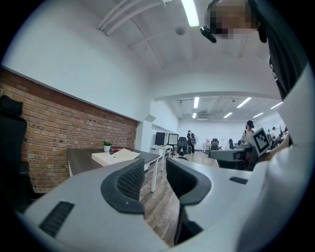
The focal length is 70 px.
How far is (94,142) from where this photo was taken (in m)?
0.961

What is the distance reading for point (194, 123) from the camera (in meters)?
5.543

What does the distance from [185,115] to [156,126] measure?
140.20 inches

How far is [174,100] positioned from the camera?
376.1 centimetres

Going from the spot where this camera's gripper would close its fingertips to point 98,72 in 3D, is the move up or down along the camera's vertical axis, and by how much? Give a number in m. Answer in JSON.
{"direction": "up", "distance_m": 0.855}

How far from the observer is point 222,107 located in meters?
3.876

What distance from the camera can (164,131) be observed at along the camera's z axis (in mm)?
3727

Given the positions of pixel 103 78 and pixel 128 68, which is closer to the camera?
pixel 103 78

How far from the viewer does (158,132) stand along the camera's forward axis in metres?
2.734

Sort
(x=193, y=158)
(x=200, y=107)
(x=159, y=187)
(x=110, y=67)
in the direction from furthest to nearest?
1. (x=200, y=107)
2. (x=193, y=158)
3. (x=159, y=187)
4. (x=110, y=67)

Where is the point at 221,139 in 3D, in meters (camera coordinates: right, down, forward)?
(4.974, 1.136, 4.537)

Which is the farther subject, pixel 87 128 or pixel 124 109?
pixel 124 109

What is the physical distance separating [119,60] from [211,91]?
6.849ft

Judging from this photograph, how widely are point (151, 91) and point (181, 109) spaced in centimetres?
318.3

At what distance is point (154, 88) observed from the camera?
2064 mm

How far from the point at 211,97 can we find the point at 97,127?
179.26 inches

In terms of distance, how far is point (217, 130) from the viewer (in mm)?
4795

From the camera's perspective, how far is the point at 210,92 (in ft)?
4.716

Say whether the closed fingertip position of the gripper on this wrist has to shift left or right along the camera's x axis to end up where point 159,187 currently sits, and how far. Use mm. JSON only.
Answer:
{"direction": "right", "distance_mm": 60}

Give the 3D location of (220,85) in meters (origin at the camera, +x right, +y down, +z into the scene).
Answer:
(1.493, -0.935, 1.295)

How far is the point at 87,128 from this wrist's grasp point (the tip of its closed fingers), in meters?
1.292

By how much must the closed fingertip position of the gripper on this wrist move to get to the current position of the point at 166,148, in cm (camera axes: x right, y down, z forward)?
(32.7, 70.2, 217.1)

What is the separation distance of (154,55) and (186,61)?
38.10 inches

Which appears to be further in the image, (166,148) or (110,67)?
(166,148)

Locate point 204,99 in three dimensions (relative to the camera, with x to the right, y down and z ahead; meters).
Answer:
(2.536, -1.327, 3.418)

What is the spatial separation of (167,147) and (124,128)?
1.493 metres

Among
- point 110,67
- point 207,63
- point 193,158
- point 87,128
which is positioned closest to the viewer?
point 87,128
